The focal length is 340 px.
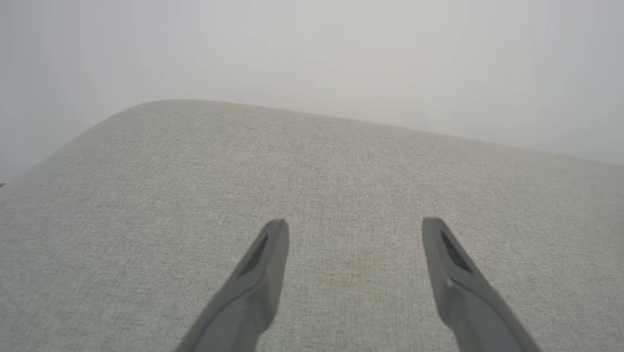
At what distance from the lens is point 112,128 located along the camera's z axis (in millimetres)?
431

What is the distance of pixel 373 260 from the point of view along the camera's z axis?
0.805 ft

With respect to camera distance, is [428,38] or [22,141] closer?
[428,38]

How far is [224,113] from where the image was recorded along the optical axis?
470mm

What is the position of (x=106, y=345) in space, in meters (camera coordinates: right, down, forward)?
(-0.109, 0.091, 0.194)

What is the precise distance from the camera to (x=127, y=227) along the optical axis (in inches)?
10.67

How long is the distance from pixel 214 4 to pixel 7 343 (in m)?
0.563

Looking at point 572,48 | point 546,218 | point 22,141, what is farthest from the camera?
point 22,141

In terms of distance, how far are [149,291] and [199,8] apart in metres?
0.541

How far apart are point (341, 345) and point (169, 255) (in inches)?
5.20

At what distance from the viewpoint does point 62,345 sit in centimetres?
19.3

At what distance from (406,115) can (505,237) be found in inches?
16.96

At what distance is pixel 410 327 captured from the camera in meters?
0.205

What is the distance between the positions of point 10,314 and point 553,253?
1.234 feet

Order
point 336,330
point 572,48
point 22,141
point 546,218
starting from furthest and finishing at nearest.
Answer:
1. point 22,141
2. point 572,48
3. point 546,218
4. point 336,330

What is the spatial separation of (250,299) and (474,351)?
49 millimetres

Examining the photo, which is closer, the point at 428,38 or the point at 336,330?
the point at 336,330

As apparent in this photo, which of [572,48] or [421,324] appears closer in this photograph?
[421,324]

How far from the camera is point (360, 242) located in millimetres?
260

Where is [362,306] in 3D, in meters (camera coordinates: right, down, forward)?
(0.032, 0.084, 0.216)

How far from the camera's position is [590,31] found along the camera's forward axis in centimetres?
52.9

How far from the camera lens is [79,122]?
76.5 centimetres

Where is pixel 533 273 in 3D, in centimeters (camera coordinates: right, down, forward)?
(17.0, 7.6, 23.9)
